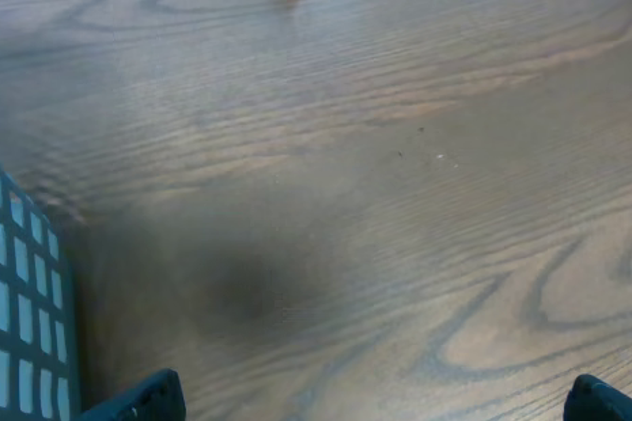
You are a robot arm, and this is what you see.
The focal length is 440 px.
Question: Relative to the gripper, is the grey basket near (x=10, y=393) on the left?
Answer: Yes.

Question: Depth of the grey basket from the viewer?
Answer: That's 7.9 inches.

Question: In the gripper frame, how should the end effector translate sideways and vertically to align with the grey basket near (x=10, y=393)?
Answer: Move the gripper 6.6 inches left and 3.1 inches down.

